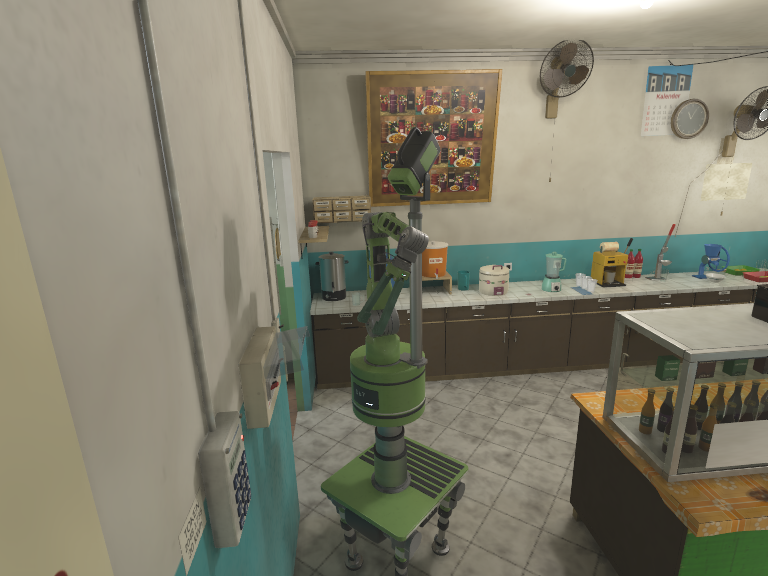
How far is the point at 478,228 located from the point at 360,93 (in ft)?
5.357

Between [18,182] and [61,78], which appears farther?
[61,78]

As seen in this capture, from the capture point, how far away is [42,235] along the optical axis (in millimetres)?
529

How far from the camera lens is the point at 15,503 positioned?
438mm

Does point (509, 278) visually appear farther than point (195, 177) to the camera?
Yes

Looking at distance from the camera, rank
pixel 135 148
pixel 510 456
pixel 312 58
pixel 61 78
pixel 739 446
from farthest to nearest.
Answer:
pixel 312 58
pixel 510 456
pixel 739 446
pixel 135 148
pixel 61 78

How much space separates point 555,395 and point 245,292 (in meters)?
3.192

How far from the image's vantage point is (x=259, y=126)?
2018 millimetres

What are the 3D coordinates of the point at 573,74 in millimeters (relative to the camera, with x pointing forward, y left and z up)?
(3662, -1568, 1766)

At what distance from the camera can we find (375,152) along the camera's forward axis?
390.3 cm

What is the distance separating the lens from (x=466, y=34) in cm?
328.6

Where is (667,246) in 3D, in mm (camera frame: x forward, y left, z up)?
(4509, -2888, 423)

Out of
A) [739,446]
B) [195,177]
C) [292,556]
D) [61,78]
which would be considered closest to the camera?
[61,78]

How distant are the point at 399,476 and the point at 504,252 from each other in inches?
110.52

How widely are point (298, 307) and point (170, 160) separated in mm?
2642

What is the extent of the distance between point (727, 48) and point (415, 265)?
13.682 ft

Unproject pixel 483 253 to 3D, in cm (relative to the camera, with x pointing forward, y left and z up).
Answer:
(434.6, -97.7, 33.9)

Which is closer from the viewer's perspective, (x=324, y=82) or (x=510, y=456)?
(x=510, y=456)

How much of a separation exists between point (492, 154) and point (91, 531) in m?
3.988

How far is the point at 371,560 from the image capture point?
235.1 cm

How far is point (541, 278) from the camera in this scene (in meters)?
4.479

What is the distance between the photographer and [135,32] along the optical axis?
80.8 centimetres

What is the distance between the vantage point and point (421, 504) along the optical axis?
2.036 metres
